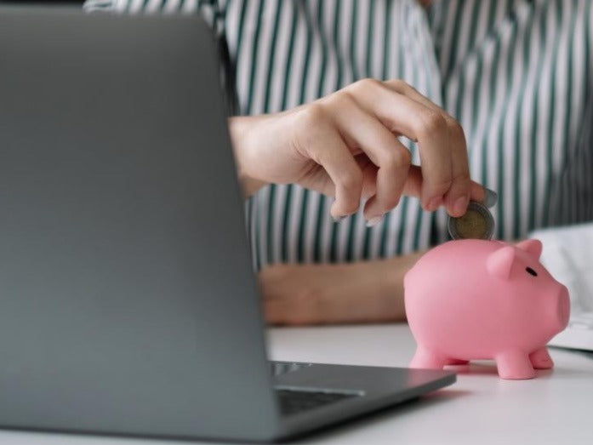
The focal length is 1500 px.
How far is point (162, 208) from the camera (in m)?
0.69
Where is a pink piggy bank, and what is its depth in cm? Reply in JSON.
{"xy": [485, 306], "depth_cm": 90.1}
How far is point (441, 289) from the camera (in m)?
0.91
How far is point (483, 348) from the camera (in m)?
0.91
